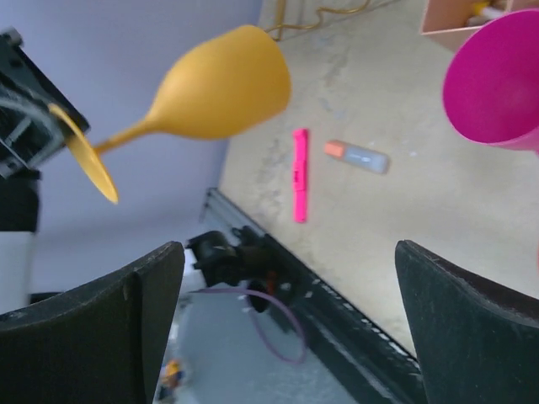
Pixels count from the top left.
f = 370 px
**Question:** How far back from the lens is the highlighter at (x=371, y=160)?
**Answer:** 50.6cm

